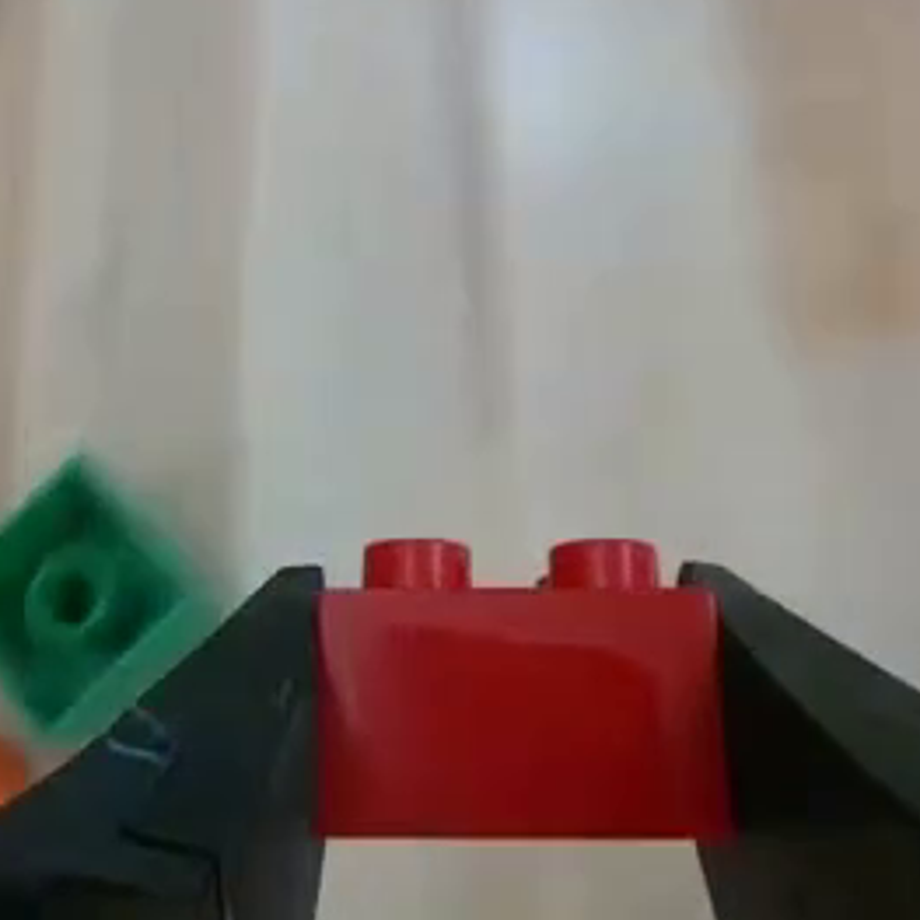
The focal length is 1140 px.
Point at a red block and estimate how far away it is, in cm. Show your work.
Position in the image: (522, 701)
Endpoints: (524, 592), (524, 837)
Size in the image = 837 - 592 = 245 px
True size ≈ 1.9 cm
Distance = focal length * true size / size in the image = 1140 * 1.9 / 245 = 8.8 cm
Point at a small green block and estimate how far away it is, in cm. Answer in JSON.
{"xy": [78, 603], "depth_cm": 17.8}
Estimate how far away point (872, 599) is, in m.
0.17
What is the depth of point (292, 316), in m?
0.21
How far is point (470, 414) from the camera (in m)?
0.19
